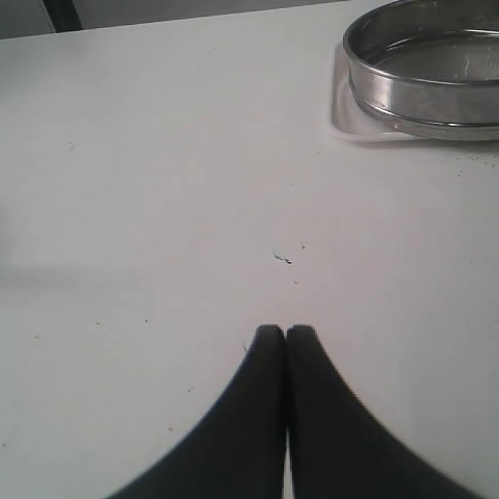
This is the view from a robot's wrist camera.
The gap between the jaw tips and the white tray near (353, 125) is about 33.9 cm.
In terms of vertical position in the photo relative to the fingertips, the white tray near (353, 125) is further up.
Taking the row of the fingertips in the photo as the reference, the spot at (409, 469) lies below it.
